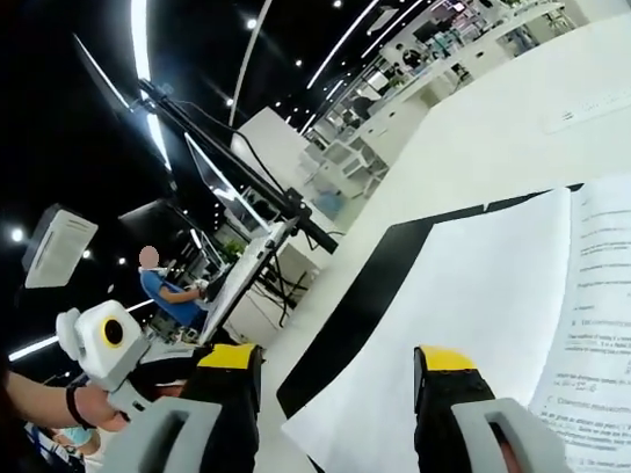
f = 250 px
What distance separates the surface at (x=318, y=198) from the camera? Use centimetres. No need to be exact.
403
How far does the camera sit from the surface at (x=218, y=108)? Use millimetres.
3535
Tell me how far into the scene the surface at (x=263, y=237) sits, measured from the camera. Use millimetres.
469
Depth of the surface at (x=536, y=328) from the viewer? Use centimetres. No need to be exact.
10
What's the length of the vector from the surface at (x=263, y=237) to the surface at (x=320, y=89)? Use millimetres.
5524
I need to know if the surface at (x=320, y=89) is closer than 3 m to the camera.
No.
